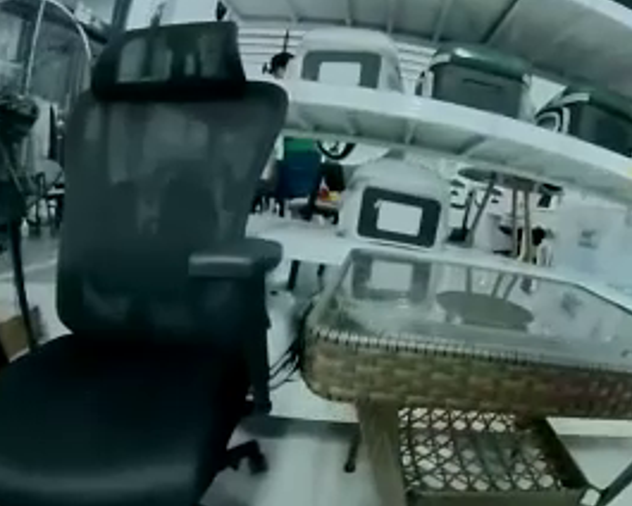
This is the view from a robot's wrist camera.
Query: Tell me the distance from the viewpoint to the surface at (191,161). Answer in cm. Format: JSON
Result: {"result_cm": 82.6}
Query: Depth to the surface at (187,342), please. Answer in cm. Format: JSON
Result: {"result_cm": 77.6}
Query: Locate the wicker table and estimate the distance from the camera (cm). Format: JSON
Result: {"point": [516, 361], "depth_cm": 28.3}
